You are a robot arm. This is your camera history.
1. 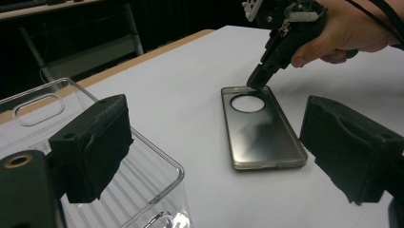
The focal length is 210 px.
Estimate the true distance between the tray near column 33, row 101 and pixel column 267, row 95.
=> Best guess: 32.7 cm.
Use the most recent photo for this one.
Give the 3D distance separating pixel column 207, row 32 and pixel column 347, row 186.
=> roughly 73.3 cm
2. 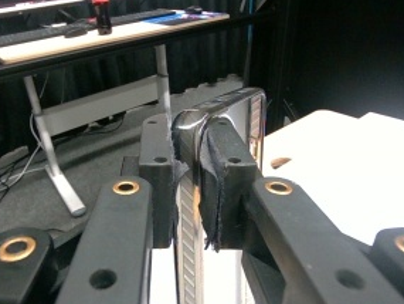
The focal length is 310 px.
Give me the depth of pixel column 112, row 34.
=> Looks like 115.5 cm.
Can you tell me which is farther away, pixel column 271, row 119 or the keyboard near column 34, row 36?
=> Pixel column 271, row 119.
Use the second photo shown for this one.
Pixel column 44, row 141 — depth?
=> About 147.8 cm from the camera.
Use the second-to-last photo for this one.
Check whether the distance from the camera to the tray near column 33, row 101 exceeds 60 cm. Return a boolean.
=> false
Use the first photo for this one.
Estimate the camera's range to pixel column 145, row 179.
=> It's 22.4 cm away.
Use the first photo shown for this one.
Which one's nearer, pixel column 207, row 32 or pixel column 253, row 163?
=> The closer one is pixel column 253, row 163.
